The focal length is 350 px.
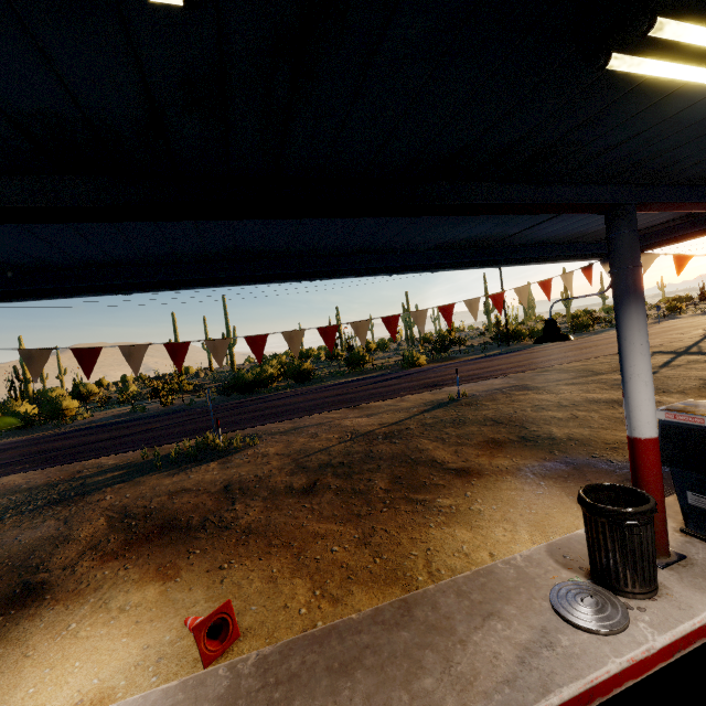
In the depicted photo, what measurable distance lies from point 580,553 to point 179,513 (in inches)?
260

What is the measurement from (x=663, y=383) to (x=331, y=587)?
12.7 metres

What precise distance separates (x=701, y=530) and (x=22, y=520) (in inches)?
459

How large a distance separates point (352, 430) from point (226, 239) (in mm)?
7837

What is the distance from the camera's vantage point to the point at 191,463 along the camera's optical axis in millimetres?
9656

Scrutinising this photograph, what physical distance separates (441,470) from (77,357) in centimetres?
641

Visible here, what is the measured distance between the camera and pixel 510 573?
4.00 m

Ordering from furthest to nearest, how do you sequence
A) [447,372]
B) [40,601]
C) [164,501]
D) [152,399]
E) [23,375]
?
1. [23,375]
2. [152,399]
3. [447,372]
4. [164,501]
5. [40,601]

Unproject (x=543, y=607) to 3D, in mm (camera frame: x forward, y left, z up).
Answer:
(3471, -1871, -2500)

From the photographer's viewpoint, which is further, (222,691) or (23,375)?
(23,375)

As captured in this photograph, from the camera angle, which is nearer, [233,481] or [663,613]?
[663,613]

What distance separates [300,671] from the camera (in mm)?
3117

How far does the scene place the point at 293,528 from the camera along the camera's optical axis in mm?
5816

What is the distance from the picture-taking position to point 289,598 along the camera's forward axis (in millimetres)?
4246

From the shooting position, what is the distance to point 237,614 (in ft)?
13.4

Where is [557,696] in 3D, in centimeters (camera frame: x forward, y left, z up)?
(264, -153, -257)

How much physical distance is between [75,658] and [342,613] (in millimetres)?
2876

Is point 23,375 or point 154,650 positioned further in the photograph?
point 23,375

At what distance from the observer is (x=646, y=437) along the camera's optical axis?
383 cm

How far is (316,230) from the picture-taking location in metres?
3.92

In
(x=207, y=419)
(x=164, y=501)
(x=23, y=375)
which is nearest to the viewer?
(x=164, y=501)

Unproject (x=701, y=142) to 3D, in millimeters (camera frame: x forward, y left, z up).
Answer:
(2953, -2912, 1758)

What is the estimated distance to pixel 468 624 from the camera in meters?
3.38
